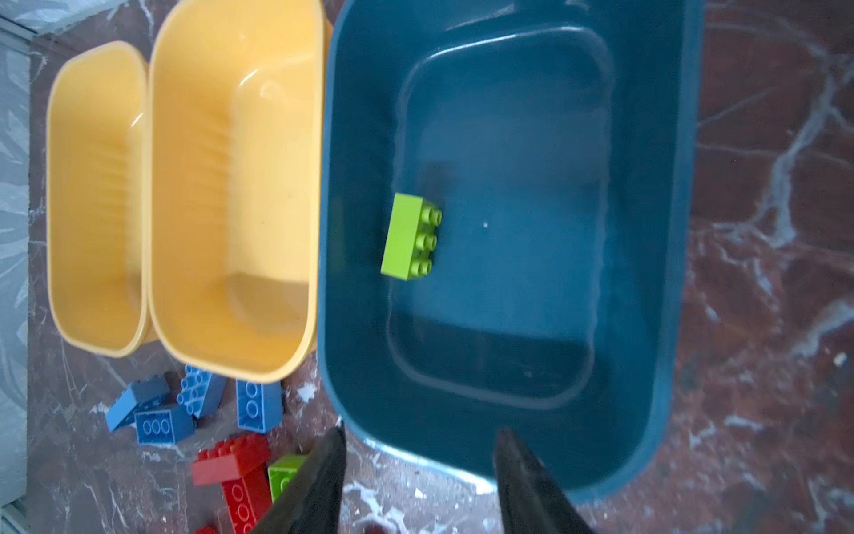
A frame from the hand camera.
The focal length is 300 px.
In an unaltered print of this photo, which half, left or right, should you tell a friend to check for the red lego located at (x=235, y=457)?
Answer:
left
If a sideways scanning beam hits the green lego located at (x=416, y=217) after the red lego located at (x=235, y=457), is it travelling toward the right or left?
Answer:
right
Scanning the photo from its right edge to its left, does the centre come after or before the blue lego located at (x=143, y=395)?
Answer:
before
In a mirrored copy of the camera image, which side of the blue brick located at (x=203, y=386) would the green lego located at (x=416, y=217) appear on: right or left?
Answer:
left
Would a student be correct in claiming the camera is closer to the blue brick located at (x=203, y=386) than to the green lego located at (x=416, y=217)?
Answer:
no
